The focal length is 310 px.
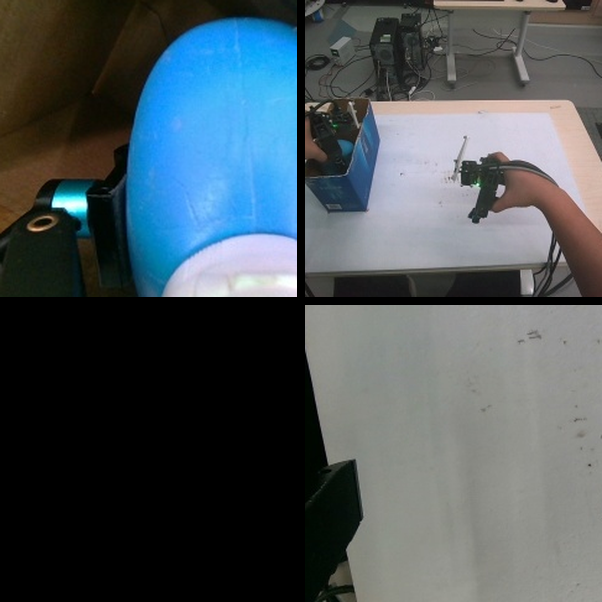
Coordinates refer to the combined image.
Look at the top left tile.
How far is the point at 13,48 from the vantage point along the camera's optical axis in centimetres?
10.1

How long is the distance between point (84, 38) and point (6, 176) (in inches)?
2.97

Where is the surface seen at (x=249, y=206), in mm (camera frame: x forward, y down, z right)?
(61, 12, 21)

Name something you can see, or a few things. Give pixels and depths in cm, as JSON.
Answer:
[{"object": "blue bottle", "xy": [244, 156], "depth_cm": 6.4}]

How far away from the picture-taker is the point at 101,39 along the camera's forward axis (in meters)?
0.183

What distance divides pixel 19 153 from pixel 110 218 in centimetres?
6.2

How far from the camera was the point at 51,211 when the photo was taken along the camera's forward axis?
8.0cm

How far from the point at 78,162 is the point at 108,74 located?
0.095 metres

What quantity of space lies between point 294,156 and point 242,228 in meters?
0.019

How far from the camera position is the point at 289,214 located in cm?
5.9

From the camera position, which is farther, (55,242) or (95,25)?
(95,25)

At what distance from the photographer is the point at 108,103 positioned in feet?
0.738

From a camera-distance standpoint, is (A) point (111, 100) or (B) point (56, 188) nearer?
(B) point (56, 188)

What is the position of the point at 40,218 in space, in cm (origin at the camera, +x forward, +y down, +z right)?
(7.7, 1.6, -2.4)

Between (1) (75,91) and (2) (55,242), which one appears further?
(1) (75,91)

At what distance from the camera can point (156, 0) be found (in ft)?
0.664

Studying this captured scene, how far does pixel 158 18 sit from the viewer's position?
205 mm

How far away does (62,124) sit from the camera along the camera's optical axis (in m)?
0.164
